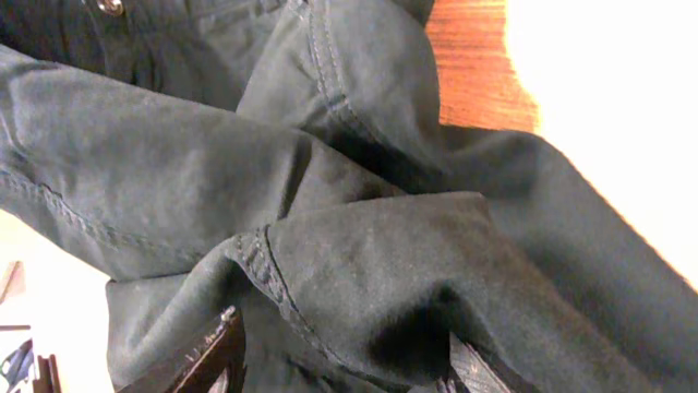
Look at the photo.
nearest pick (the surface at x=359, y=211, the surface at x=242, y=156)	The surface at x=359, y=211
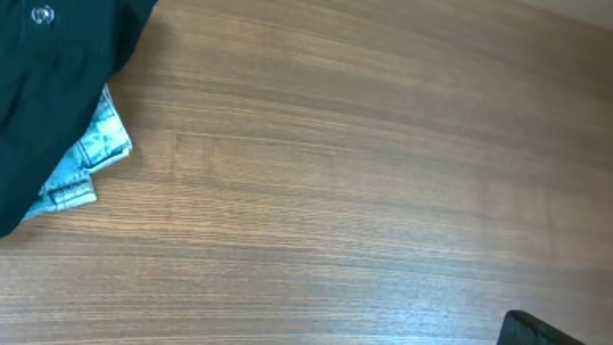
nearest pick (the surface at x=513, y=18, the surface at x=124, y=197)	The surface at x=124, y=197
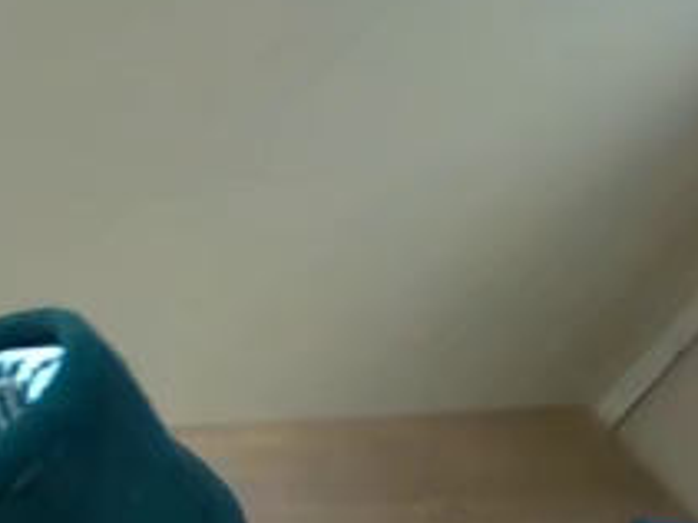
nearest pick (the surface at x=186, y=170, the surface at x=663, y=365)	The surface at x=186, y=170
